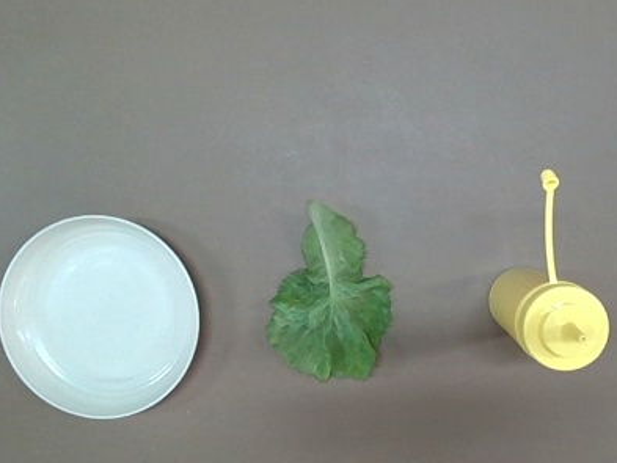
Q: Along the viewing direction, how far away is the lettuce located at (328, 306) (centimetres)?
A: 58.0 centimetres
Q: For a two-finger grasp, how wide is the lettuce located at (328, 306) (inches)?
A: 4.3 inches
